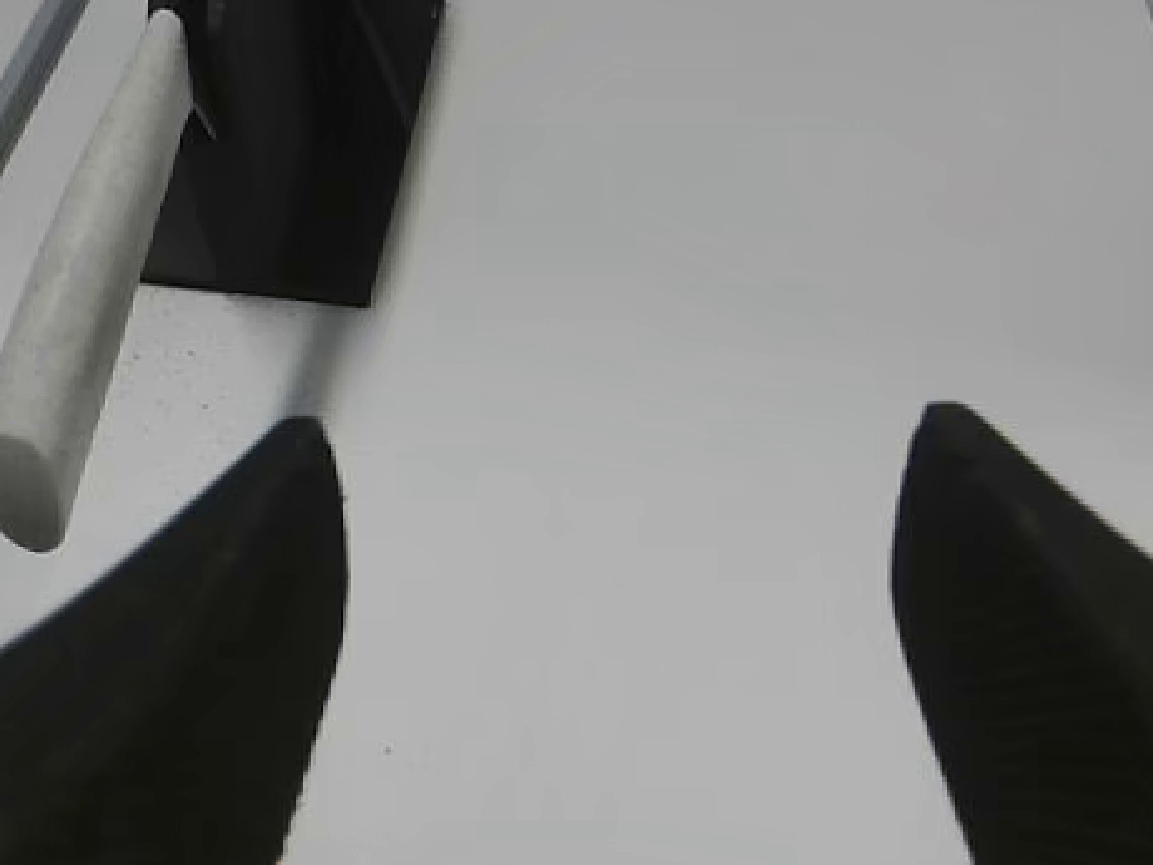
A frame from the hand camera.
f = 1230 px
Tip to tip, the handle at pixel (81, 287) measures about one hundred thirty-one millimetres.
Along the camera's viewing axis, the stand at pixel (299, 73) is four hundred millimetres out.
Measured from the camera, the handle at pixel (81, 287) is two hundred sixty-six millimetres away.
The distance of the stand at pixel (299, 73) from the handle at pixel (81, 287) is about one hundred forty-nine millimetres.
